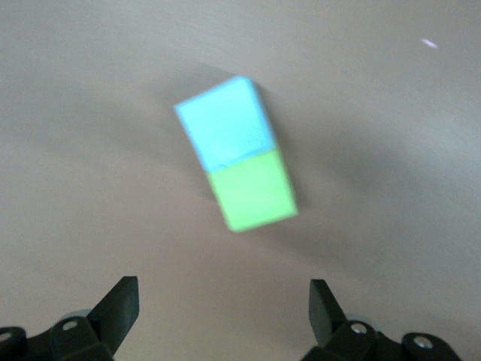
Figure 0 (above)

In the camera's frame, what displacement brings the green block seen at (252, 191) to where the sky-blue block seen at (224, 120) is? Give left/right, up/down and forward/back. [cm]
left 2.3 cm / up 5.7 cm / back 1.7 cm

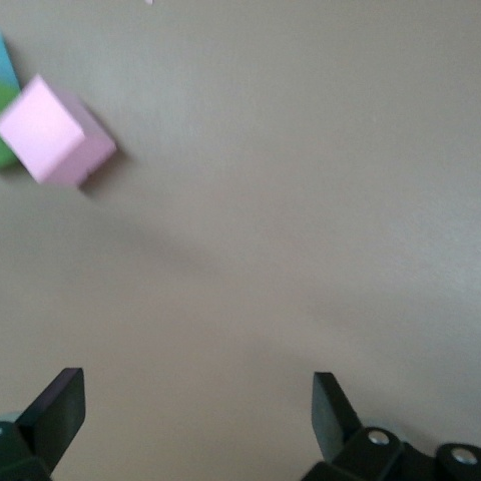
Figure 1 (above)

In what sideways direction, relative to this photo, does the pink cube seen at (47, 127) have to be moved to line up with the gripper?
right

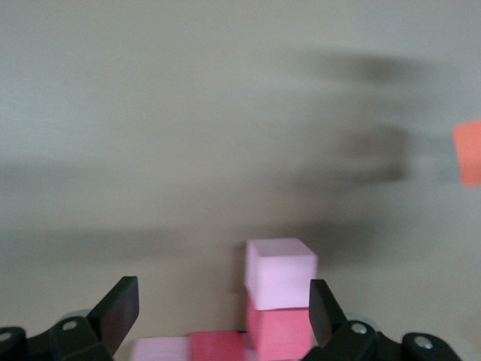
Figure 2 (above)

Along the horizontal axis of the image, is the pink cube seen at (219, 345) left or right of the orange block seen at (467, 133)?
left

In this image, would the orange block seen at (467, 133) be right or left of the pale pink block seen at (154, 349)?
right

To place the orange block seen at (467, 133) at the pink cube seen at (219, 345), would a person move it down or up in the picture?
down

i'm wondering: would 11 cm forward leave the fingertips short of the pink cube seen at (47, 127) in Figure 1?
yes

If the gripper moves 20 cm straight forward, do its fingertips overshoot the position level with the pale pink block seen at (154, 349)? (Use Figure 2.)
yes

